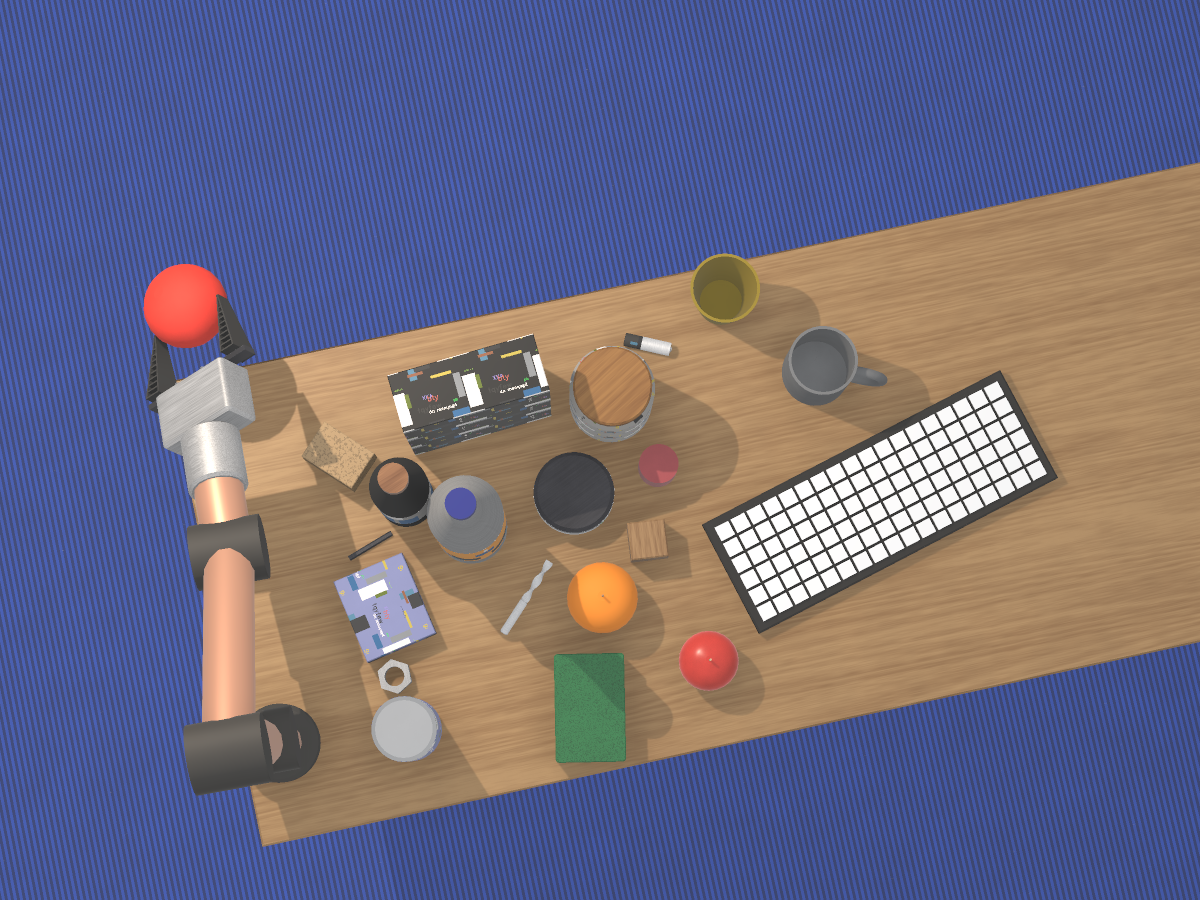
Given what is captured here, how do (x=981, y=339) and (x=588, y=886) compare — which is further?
(x=588, y=886)

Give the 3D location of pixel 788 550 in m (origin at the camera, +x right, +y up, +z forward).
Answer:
(0.199, -0.106, 2.925)

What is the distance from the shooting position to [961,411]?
2.942 m

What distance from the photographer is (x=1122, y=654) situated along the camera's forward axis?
293.4cm

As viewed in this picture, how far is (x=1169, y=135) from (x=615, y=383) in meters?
1.414

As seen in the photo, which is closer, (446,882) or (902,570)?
(902,570)

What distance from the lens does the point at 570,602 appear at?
2884 mm

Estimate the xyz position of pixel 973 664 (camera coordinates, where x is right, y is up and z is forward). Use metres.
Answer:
(0.394, -0.227, 2.931)

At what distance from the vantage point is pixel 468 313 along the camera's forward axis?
3895mm

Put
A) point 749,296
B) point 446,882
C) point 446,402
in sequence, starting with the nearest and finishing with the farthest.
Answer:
point 446,402
point 749,296
point 446,882

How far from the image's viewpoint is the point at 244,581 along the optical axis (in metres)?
2.581

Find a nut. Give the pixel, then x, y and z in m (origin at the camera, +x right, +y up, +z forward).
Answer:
(383, 676), at (-0.227, -0.237, 2.906)

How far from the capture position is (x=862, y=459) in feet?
9.632

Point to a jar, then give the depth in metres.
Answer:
(611, 393), 2.822 metres

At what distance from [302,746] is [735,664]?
45.7 cm

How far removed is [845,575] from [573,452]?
0.314 m

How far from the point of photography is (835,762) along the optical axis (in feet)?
12.580

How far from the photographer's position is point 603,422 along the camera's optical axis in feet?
9.250

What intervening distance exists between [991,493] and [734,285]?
0.351 meters
